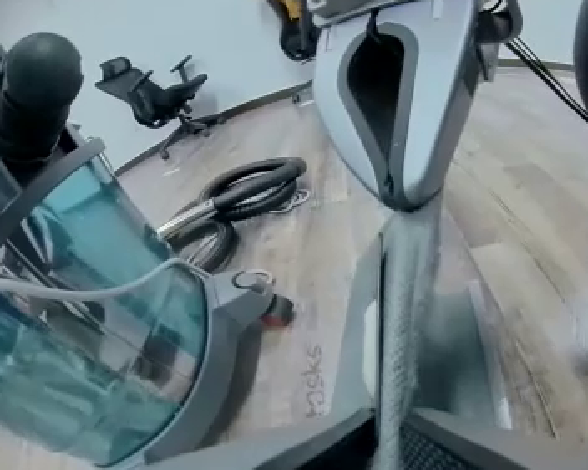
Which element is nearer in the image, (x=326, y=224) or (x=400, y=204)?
(x=400, y=204)

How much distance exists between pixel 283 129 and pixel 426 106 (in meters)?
1.416

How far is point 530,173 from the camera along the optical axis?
0.458 m

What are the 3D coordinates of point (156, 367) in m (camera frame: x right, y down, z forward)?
(-0.156, 0.131, 0.248)

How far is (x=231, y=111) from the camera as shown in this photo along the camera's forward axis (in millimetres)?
2605

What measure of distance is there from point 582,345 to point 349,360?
1.069ft

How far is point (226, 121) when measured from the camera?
253.0 centimetres

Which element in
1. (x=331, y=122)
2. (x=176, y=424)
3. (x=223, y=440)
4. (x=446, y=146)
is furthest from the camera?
(x=223, y=440)

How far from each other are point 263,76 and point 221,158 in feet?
4.778

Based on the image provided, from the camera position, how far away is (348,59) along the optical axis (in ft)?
0.429

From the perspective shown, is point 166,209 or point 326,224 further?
point 166,209

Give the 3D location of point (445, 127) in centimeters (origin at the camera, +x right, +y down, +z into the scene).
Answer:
(6.1, -4.9, 9.4)

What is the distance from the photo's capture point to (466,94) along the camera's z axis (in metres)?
0.096

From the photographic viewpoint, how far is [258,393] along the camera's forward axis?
323mm

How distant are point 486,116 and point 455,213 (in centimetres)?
72.1

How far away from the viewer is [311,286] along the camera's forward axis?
0.438 m

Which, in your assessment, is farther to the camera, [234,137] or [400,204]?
[234,137]

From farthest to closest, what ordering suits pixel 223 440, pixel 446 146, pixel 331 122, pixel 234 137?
pixel 234 137 > pixel 223 440 > pixel 331 122 > pixel 446 146

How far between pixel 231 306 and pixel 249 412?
149 mm

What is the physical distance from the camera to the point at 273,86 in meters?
2.412

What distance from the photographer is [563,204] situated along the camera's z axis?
0.343 meters

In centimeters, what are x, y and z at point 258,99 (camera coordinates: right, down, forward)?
(-39.6, -132.7, 250.7)

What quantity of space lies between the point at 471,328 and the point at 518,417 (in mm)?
131
